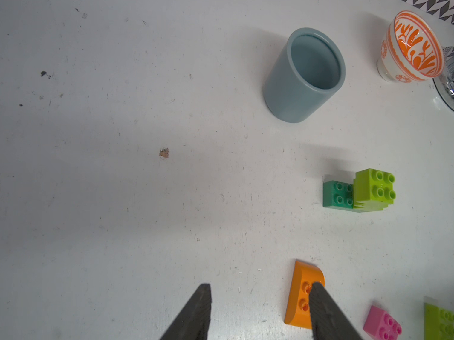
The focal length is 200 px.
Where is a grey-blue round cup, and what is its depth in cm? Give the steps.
Location: (302, 96)
Edges: (276, 61), (333, 94)
Apparent span = sqrt((333 - 276)**2 + (94 - 61)**2) = 66 px
Real span ~ 7.3 cm
Depth = focal length * real span / apparent span = 200 * 7.3 / 66 = 22.1 cm
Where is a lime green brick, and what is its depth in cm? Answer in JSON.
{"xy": [439, 318], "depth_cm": 27.6}
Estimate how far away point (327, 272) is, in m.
0.255
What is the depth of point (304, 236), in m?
0.255
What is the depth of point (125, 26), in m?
0.237
